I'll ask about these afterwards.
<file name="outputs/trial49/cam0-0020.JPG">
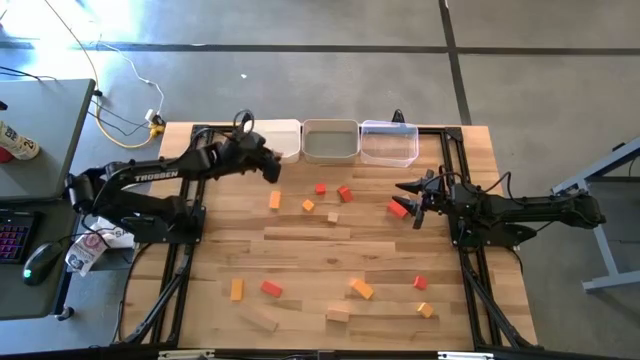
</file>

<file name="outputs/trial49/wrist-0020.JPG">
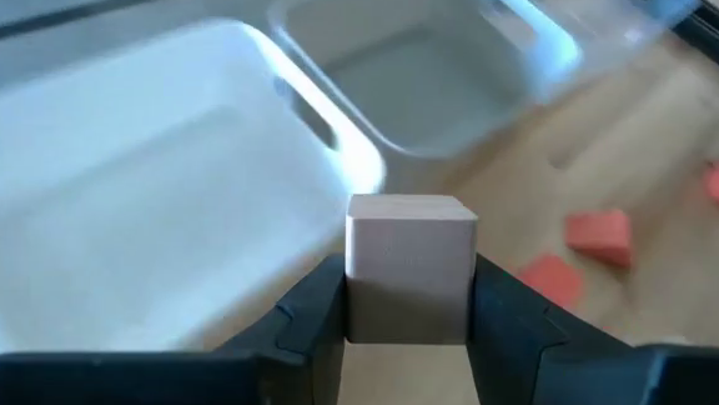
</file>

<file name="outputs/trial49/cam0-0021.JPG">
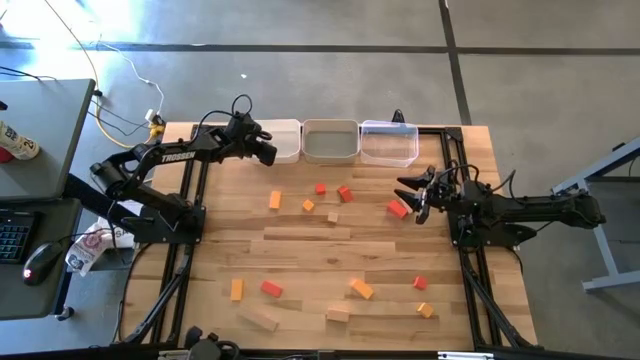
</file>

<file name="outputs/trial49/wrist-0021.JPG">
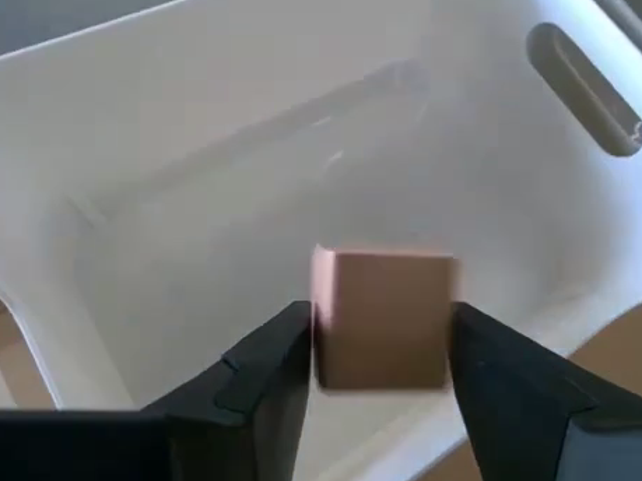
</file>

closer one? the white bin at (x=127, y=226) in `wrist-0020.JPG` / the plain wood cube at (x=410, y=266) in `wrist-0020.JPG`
the plain wood cube
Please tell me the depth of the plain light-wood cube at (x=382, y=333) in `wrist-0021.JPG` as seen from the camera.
0.090 m
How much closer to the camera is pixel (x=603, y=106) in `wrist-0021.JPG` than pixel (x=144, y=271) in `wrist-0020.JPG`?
0.080 m
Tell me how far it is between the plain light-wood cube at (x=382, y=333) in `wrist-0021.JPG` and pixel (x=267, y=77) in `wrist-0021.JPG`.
0.119 m
